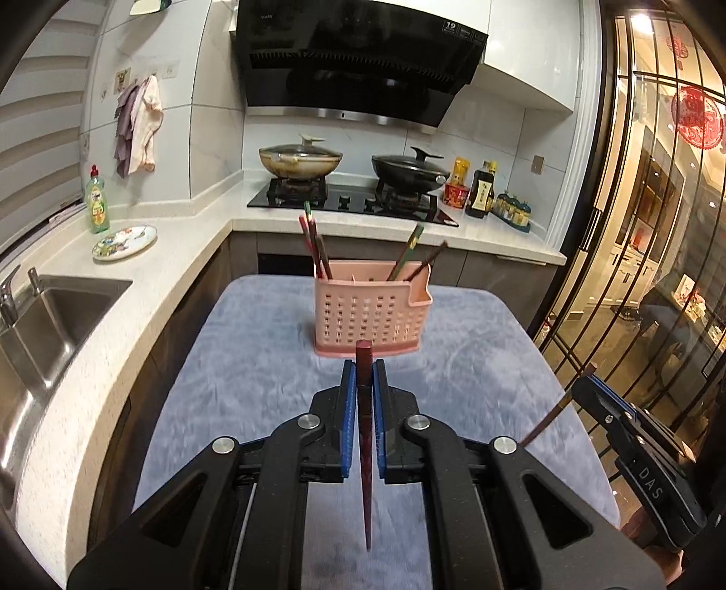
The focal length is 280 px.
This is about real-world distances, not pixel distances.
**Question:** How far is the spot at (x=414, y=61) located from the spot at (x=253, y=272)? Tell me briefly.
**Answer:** approx 96.8 cm

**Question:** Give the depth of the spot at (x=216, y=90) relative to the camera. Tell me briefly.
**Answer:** Estimated at 66.6 cm.

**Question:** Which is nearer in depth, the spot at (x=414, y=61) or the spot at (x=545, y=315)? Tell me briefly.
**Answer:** The spot at (x=414, y=61), I think.

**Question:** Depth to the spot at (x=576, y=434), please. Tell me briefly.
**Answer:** Its depth is about 33.6 cm.

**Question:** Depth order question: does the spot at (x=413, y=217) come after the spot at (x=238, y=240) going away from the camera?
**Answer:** Yes.

